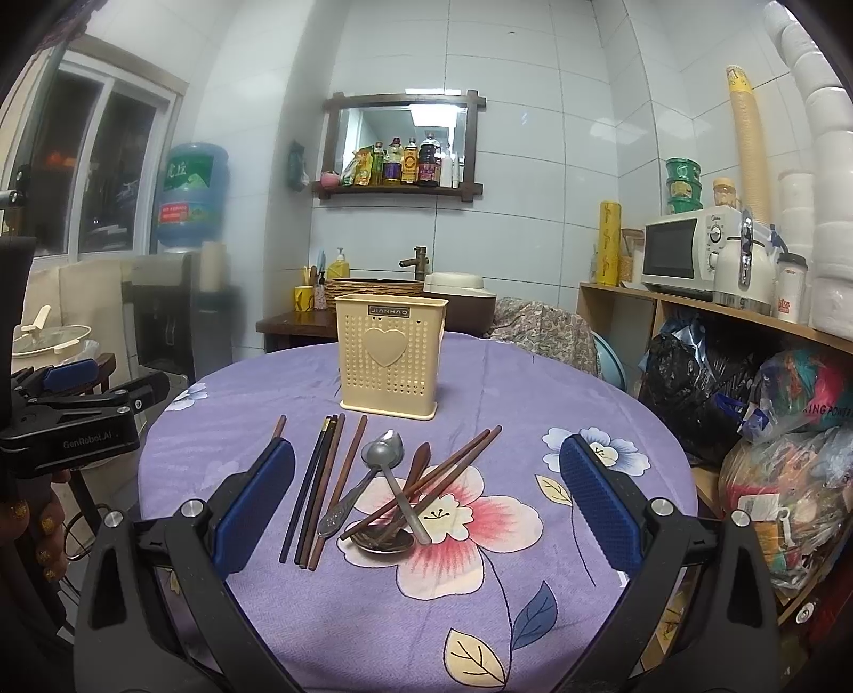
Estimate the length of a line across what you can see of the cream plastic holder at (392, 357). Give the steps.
Physical size: about 13.1 cm
Opposite edges: (339, 353), (438, 360)
Apparent size = sqrt((438 - 339)^2 + (360 - 353)^2) = 99 px
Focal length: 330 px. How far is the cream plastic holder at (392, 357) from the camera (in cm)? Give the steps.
Depth = focal length * physical size / apparent size = 330 * 13.1 / 99 = 43.7 cm
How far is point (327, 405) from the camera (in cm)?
44.8
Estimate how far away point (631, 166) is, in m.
1.127
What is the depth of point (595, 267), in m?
1.328
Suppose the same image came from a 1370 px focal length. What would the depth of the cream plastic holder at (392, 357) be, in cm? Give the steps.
Depth = focal length * physical size / apparent size = 1370 * 13.1 / 99 = 181.3 cm
